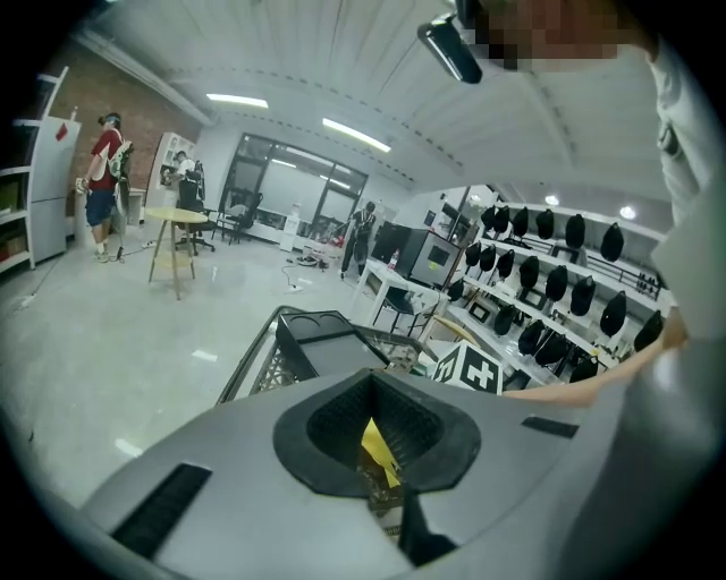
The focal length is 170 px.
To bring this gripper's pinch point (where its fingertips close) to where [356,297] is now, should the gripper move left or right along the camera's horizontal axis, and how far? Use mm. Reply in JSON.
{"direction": "left", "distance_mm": 113}

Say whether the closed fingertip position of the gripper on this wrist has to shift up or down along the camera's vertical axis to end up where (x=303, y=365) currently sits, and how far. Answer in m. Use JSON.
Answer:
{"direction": "down", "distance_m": 0.111}

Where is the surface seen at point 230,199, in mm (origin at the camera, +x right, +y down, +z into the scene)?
(-3462, -2264, 3435)

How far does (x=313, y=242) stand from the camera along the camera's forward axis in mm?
4064

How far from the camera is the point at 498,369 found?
165 millimetres

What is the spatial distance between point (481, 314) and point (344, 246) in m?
3.440

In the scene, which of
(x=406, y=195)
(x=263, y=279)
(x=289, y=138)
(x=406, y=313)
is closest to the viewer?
(x=406, y=313)

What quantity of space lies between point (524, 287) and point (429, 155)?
2.607m

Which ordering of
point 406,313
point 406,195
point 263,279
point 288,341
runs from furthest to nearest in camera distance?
point 406,195 → point 263,279 → point 406,313 → point 288,341

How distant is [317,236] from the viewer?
14.206 ft

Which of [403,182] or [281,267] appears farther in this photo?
[403,182]

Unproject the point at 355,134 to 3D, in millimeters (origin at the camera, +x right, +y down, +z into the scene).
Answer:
(-164, -2446, 2175)

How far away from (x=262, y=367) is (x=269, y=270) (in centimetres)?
250.2

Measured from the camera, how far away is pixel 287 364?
1.269ft

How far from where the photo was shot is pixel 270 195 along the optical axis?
3.691m

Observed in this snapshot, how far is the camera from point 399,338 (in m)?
0.708

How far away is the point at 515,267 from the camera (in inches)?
49.65

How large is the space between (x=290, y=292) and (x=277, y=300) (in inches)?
11.72

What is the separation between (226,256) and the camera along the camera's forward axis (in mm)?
2256

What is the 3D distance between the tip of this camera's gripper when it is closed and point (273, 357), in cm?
39.1

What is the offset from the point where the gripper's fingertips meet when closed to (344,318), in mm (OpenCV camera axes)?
(-77, 45, 424)

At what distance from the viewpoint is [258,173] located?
11.187 feet

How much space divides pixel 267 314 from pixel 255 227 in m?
3.242

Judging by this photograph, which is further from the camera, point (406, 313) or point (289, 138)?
point (289, 138)

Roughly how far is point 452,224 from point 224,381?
640.5 centimetres

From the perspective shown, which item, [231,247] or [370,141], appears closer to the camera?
[370,141]

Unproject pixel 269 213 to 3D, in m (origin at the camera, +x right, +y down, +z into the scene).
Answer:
(-2.468, -1.909, 3.847)
